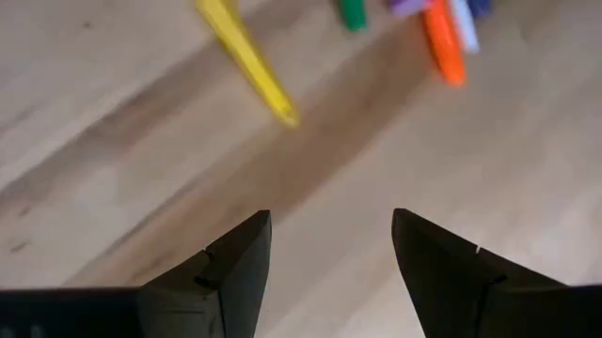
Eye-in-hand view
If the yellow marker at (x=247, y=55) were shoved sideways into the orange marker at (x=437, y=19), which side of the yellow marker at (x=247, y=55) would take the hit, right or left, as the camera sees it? right
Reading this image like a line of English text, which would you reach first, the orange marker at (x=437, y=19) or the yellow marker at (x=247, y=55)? the yellow marker
